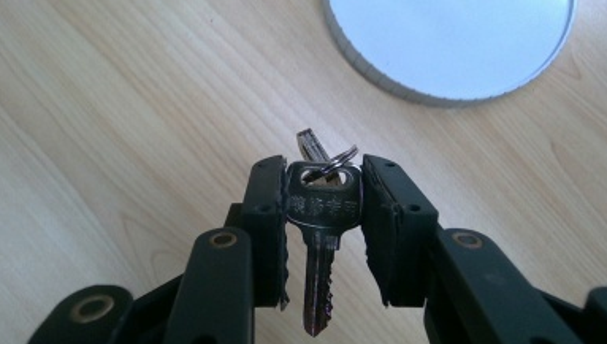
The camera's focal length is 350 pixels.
Question: Guess how far pixel <596, 275> is from the lens.
Answer: Approximately 0.224 m.

Question: Quick one: depth of pixel <569, 22>?
Answer: It's roughly 0.231 m from the lens.

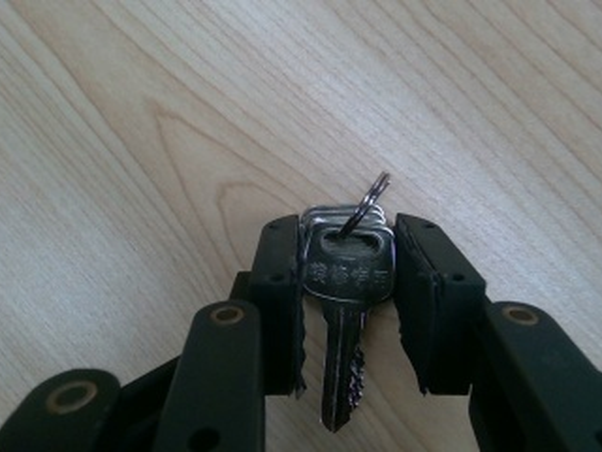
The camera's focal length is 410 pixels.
Question: Guess how far pixel <330, 426> is from the lens.
Answer: Approximately 0.092 m.

Question: Quick one: depth of pixel <565, 117>?
Answer: It's roughly 0.110 m from the lens.

